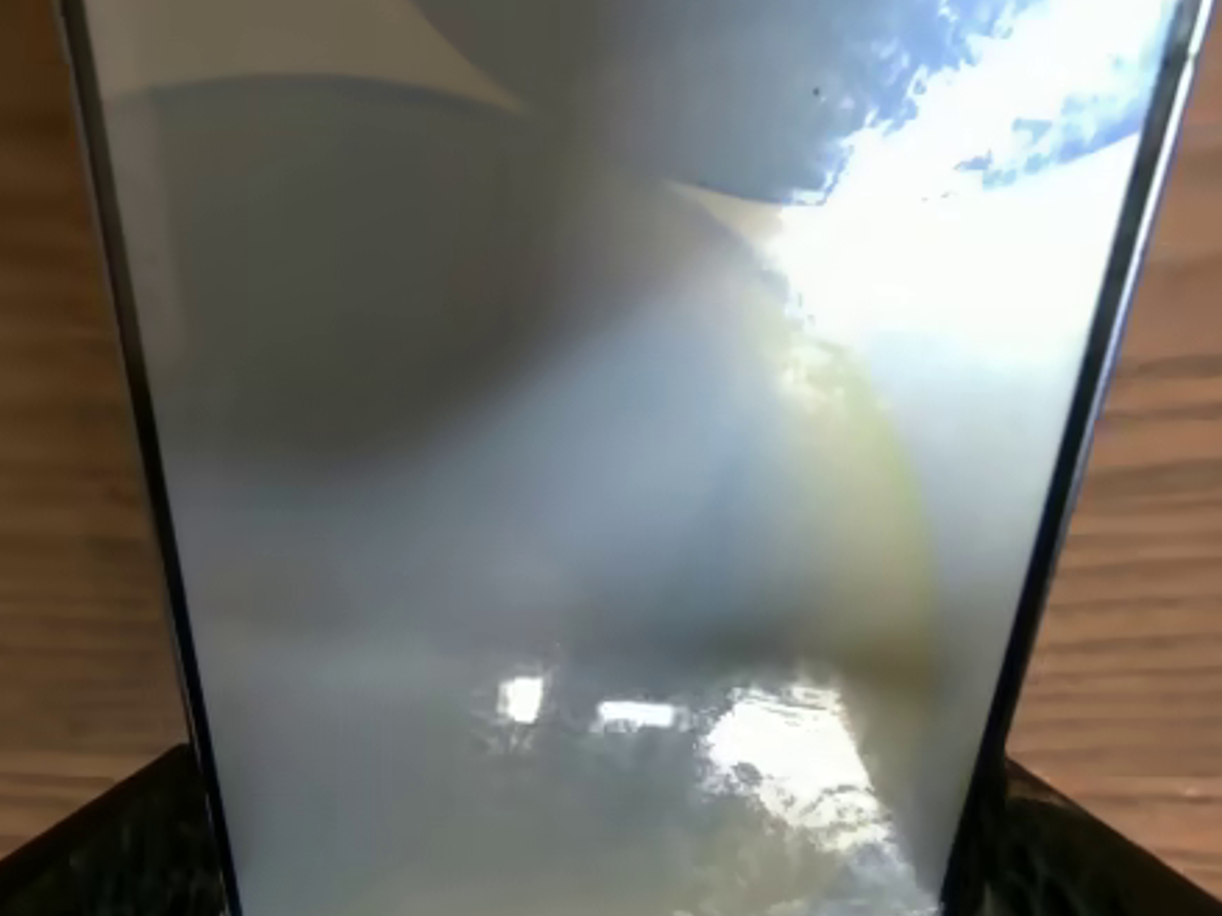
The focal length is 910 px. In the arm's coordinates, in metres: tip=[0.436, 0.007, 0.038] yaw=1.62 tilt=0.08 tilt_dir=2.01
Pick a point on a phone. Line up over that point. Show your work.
Phone: at (624, 263)
Going straight down, the gripper lands at: (597, 798)
Offset right in the picture: about 0.001 m
Offset up in the picture: about 0.058 m
Picture right, in the arm's axes = (cos(yaw), sin(yaw)) = (cos(1.62), sin(1.62)) = (-0.049, 0.999)
Picture up, in the arm's axes = (-sin(yaw), cos(yaw)) = (-0.999, -0.049)
Move = offset right * picture right + offset up * picture up = 0.001 * (-0.049, 0.999) + 0.058 * (-0.999, -0.049) = (-0.058, -0.002) m
Target = tip + move = (0.436, 0.007) + (-0.058, -0.002) = (0.378, 0.005) m
Distance to move = sqrt((-0.058)^2 + (-0.002)^2) = 0.058 m
Lined up before the move (within 0.02 m)? 0.058 >= 0.02, so no
